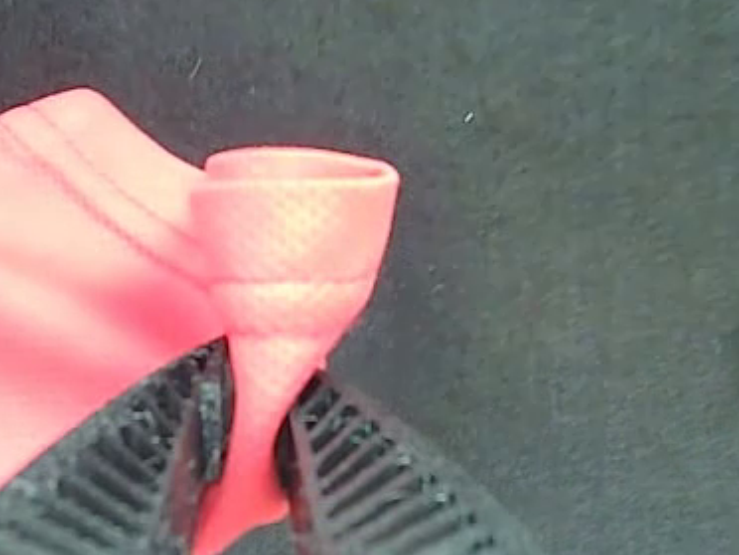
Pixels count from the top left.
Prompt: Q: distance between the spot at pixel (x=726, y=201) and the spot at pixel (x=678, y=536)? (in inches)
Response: 3.5 inches

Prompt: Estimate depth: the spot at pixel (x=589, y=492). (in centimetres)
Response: 24.0 centimetres

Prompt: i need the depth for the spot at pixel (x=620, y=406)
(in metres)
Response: 0.235 metres

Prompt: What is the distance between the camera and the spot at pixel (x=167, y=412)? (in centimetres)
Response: 11.5 centimetres

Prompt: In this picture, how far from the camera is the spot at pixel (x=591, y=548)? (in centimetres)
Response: 24.5 centimetres

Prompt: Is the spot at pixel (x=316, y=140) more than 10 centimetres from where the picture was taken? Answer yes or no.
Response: yes

